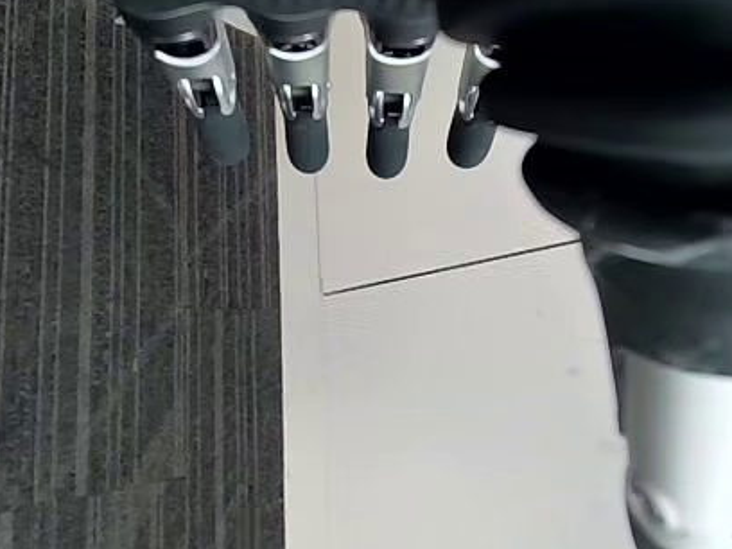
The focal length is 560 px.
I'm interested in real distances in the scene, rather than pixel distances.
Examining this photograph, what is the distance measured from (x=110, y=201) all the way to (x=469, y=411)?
481 millimetres

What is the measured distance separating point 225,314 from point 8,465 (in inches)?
11.17

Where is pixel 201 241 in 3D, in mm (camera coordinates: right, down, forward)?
(-215, -44, 755)

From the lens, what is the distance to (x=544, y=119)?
57 millimetres

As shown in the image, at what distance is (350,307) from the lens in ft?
2.348

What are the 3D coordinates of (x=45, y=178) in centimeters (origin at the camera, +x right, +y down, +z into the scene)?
(-35.2, -10.6, 64.4)

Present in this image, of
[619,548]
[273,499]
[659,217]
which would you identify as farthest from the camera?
[273,499]

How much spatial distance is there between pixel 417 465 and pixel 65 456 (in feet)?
1.231

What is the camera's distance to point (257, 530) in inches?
29.36

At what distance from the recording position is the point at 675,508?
63 mm

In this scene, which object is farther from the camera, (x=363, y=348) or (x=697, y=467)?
(x=363, y=348)

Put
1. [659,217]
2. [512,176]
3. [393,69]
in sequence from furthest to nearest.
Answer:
[512,176] → [393,69] → [659,217]

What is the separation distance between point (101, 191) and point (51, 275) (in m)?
0.115

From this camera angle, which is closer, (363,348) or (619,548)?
(619,548)

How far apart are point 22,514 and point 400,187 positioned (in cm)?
52.5

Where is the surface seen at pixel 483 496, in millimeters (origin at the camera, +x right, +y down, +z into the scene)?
(116, 217, 543)

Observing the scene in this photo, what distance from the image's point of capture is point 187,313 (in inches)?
28.68

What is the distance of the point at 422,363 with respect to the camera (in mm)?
617

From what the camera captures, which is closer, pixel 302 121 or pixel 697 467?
pixel 697 467

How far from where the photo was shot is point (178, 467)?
2.267 feet

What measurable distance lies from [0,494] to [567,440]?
21.59 inches

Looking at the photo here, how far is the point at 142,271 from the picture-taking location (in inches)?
27.44

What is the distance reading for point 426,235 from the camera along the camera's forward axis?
0.628m
